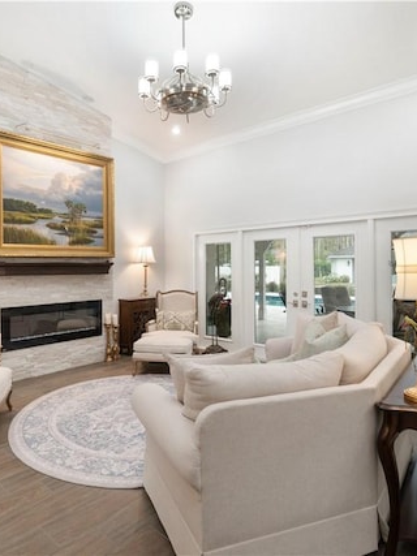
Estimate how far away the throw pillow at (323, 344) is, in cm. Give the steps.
Edges: (299, 353), (348, 333)
True span ≈ 35.0 cm
Apparent span = sqrt((348 - 299)^2 + (353 - 333)^2) = 53 px
Focal length ≈ 350 px
Distance = focal length * true span / apparent span = 350 * 35.0 / 53 = 231.1 cm
